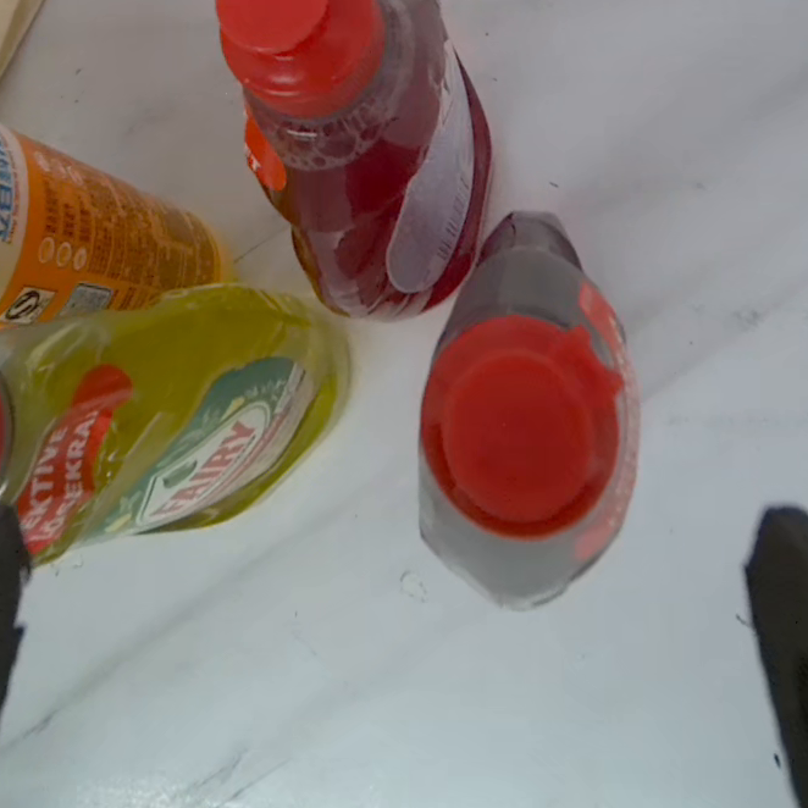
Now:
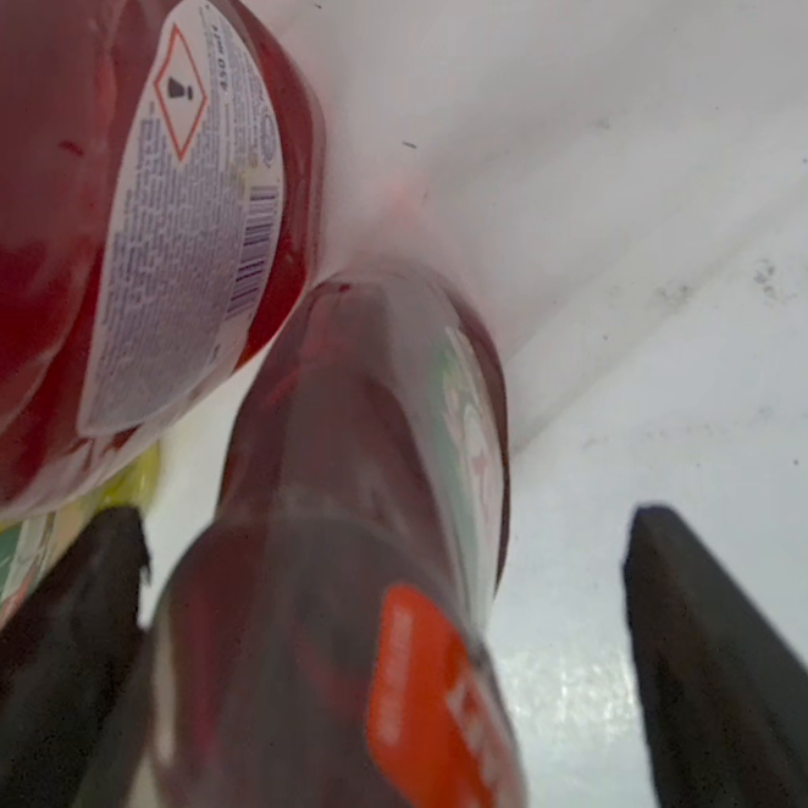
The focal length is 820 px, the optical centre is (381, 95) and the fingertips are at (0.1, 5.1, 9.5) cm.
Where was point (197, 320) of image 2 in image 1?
[428, 245]
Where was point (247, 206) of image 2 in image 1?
[457, 186]
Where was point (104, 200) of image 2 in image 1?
[428, 142]
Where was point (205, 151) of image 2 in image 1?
[450, 138]
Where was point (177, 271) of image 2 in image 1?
[427, 209]
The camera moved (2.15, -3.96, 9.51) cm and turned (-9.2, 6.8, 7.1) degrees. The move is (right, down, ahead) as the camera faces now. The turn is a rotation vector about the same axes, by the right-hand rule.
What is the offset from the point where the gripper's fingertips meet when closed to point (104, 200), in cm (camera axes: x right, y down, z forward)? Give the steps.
Match in image 1: (428, 142)
Lens distortion: small
Corrected for the turn = (428, 142) rotated by (9.2, -6.8, -7.1) degrees = (328, 10)
Parallax in x = 328 − 104 = 224 px
Pixels from centre = 328 − 381 = -53 px
Depth = (focal length × move right − pixels from centre × move ahead) ÷ parallax = (820 × 2.15 − (-53) × 9.51) ÷ 224 = (1763 − (-504.03)) ÷ 224 = 2267.03 ÷ 224 = 10.1 cm
Right of the camera = (x − centre x) × depth ÷ focal length = (104 − 381) × 10.1 ÷ 820 = -3.4 cm
Down from the camera = (y − centre y) × depth ÷ focal length = (200 − 95) × 10.1 ÷ 820 = 1.3 cm
From the fingertips = (right, down, depth) − fingertips = (-3.4, 1.3, 10.1) − (0.1, 5.1, 9.5) = (-3.5, -3.8, 0.6) cm
Between the fingers? no
